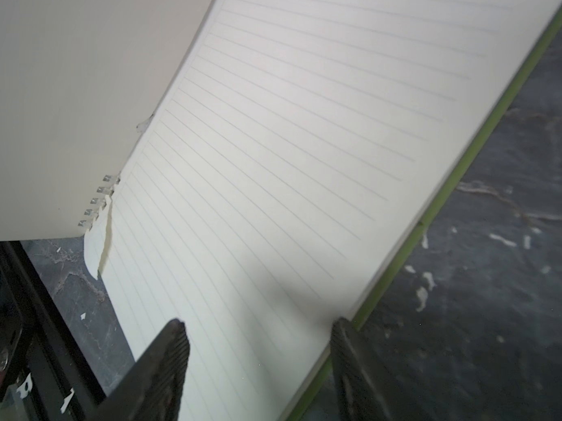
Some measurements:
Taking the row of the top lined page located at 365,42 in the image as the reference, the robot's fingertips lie below it.
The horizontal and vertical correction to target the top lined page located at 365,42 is 4.6 centimetres right and 8.3 centimetres up.
